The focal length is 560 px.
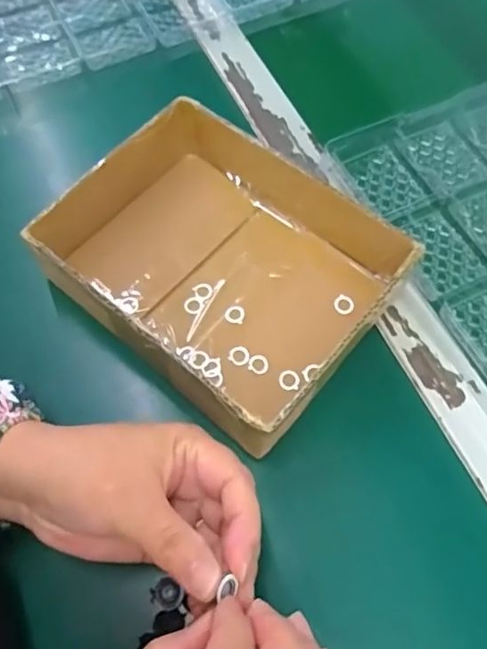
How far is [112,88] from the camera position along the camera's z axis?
0.516 m

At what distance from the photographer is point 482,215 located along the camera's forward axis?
42.2 centimetres

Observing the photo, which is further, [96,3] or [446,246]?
[96,3]

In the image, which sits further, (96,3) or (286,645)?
(96,3)

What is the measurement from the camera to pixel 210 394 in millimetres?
296

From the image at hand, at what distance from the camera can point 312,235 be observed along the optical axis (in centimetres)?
40.5

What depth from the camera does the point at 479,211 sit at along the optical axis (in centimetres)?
42.3

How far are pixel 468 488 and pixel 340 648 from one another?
0.117 m

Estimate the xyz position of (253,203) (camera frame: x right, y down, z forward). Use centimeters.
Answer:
(0.8, -9.0, 41.5)

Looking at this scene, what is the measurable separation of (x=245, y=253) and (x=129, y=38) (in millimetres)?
264

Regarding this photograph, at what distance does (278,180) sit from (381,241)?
8.4cm

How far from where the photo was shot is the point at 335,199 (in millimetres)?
357

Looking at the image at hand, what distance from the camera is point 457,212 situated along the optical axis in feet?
1.376

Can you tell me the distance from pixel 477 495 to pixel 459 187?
0.760 feet

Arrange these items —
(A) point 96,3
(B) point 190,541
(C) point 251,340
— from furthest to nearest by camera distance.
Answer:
(A) point 96,3
(C) point 251,340
(B) point 190,541

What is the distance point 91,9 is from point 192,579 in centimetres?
54.0

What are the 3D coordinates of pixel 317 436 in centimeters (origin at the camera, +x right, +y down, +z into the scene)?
(4.6, 7.0, 34.5)

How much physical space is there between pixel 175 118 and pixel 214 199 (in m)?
0.064

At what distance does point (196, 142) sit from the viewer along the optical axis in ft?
1.392

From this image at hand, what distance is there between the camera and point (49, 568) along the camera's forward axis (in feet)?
1.041

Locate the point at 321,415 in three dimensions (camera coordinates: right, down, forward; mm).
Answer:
(49, 57, 349)

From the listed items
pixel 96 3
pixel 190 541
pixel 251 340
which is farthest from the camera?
pixel 96 3
